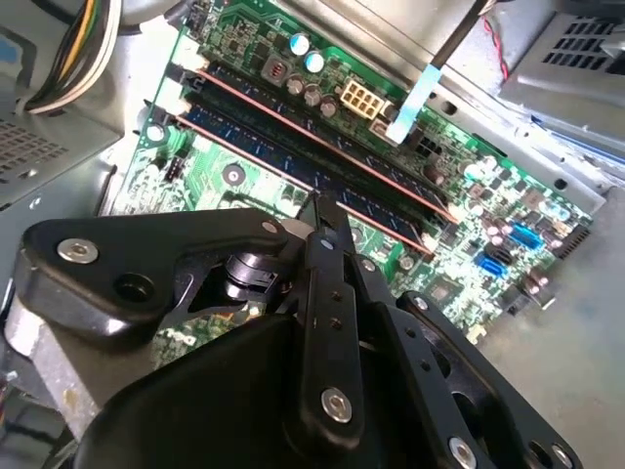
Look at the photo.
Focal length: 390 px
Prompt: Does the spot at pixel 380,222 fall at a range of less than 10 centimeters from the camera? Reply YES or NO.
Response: NO

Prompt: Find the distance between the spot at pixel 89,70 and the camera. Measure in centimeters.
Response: Approx. 17.3 centimeters

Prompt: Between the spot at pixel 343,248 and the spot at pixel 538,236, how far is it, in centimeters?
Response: Approx. 15.7 centimeters

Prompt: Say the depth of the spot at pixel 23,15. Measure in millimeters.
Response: Approx. 175 millimeters

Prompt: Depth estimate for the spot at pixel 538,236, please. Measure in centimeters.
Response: Approx. 22.4 centimeters

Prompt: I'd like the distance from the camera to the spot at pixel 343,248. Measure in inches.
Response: Approx. 4.9 inches

